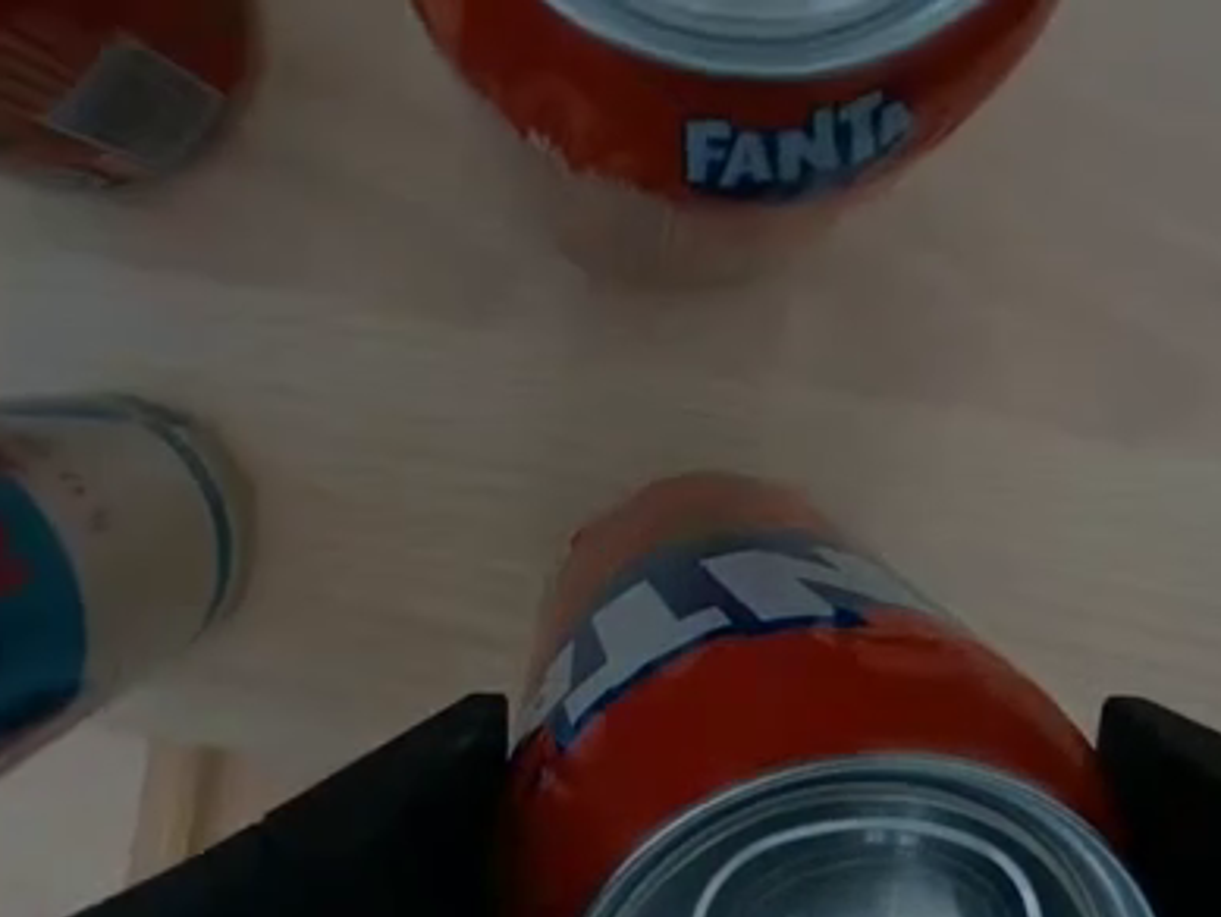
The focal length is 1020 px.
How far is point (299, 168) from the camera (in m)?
0.188
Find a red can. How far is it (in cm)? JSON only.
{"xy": [73, 92], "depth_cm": 14.3}
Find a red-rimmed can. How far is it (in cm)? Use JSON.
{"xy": [808, 811], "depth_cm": 7.9}
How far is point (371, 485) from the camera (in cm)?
20.0
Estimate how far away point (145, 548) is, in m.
0.158
